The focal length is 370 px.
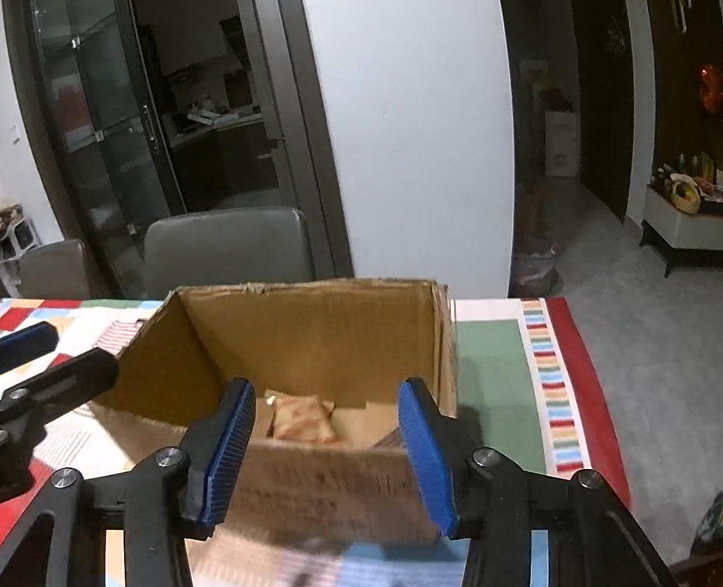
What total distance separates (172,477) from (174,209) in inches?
65.16

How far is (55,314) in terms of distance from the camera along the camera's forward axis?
0.616 m

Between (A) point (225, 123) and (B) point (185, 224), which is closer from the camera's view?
(B) point (185, 224)

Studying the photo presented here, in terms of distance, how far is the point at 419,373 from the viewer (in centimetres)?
31.6

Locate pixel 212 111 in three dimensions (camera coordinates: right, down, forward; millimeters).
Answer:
(-1477, -1851, 3224)

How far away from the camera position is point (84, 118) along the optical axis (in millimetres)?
1247

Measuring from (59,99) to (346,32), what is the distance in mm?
1474

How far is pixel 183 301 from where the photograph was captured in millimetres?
308

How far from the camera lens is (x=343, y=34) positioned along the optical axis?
923mm

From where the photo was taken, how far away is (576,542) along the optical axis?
0.055 metres

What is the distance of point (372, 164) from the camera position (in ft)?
3.819

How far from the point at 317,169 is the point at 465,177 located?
19.43 inches

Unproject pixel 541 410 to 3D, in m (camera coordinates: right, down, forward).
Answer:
(0.180, 0.115, 0.326)

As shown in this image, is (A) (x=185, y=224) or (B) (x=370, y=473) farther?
(A) (x=185, y=224)

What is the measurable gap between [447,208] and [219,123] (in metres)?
2.691

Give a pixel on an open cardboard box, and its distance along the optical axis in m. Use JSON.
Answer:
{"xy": [309, 323], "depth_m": 0.301}

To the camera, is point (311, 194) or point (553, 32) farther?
point (553, 32)

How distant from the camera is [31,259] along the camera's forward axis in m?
0.706
